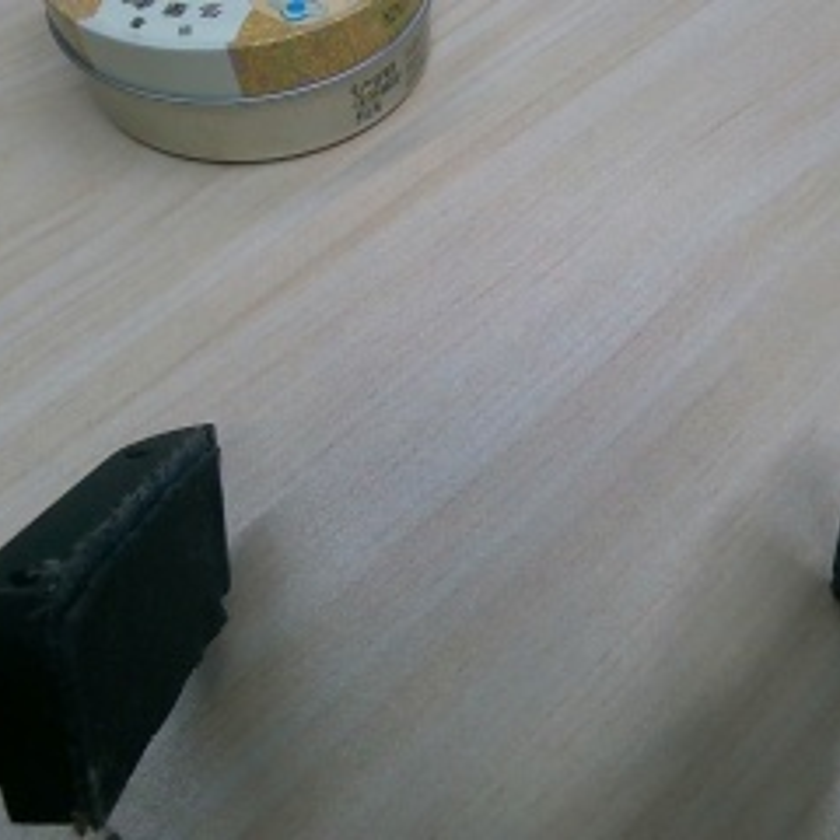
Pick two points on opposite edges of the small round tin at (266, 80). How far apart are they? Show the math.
True span ≈ 5.6 cm
Opposite edges: (92, 80), (418, 80)
Apparent span = 418 - 92 = 326 px
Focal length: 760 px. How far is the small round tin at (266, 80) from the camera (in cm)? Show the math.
Distance from the camera = focal length * true span / apparent span = 760 * 5.6 / 326 = 13.1 cm
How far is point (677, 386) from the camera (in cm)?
11.7
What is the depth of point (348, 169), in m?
0.14
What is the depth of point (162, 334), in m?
0.12
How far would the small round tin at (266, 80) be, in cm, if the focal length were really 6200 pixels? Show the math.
Distance from the camera = focal length * true span / apparent span = 6200 * 5.6 / 326 = 106.5 cm
